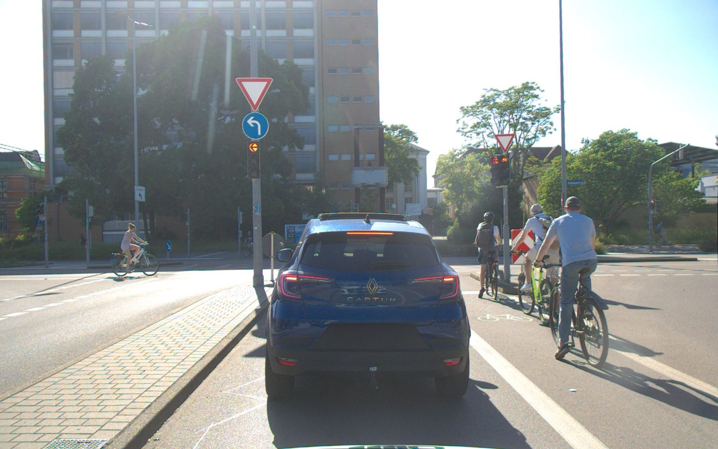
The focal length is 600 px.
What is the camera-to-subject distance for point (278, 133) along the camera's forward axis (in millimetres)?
55792

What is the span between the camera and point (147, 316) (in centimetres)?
1007

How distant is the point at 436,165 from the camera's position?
79.2m

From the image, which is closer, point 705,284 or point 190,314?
point 190,314

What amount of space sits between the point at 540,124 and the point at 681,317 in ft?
193

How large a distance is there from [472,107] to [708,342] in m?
62.5

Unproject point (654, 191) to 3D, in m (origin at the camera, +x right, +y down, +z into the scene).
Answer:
(22.01, -2.12, 45.94)

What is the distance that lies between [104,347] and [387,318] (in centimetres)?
429

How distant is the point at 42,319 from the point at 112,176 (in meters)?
45.9

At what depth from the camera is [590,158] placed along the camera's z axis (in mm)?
43779

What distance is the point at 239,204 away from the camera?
52.6m

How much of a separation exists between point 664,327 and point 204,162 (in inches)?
1793

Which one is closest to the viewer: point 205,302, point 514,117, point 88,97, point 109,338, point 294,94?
point 109,338

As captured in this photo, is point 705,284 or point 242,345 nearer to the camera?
point 242,345

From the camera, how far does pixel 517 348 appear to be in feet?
24.8

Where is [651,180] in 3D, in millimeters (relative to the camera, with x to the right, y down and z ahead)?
(19473, -2637, 41050)

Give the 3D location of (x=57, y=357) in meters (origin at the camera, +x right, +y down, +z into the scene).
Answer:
(-3.58, 1.51, 7.03)

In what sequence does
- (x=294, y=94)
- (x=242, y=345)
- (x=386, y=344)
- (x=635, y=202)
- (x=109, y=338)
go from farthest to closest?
1. (x=294, y=94)
2. (x=635, y=202)
3. (x=109, y=338)
4. (x=242, y=345)
5. (x=386, y=344)

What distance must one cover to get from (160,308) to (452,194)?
70514mm

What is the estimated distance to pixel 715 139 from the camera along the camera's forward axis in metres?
48.7

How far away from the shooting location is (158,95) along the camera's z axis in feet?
168

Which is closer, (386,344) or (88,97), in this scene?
(386,344)

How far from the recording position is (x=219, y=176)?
5261 centimetres
